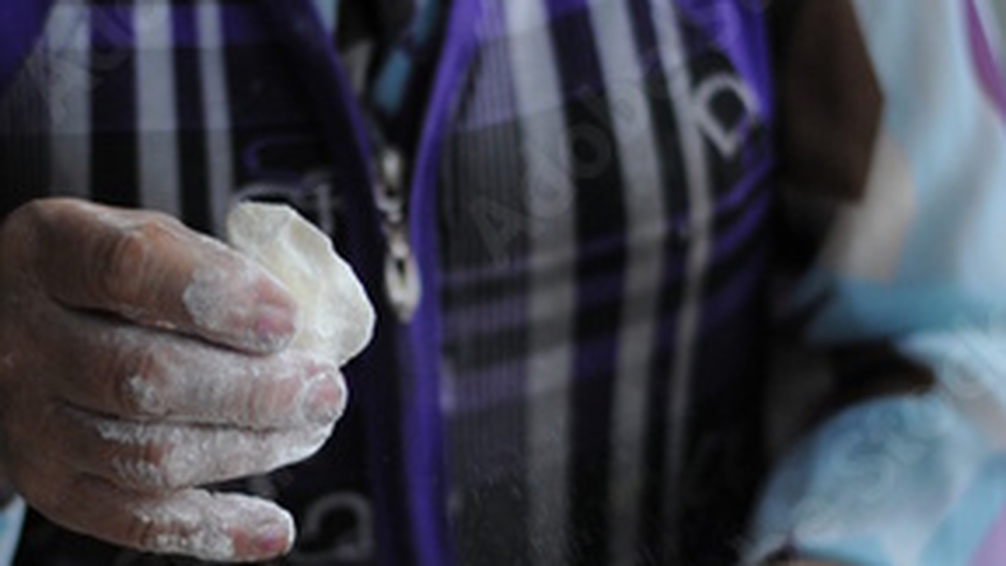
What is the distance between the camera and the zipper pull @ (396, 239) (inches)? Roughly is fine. The camera is 40 inches from the zipper pull @ (396, 239).
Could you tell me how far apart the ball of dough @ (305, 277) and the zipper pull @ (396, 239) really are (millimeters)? Best guess: 153 millimeters.
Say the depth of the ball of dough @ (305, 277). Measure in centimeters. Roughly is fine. The ball of dough @ (305, 277) sits about 86 centimeters away.
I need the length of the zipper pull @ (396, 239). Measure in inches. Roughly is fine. My estimate is 2 inches.
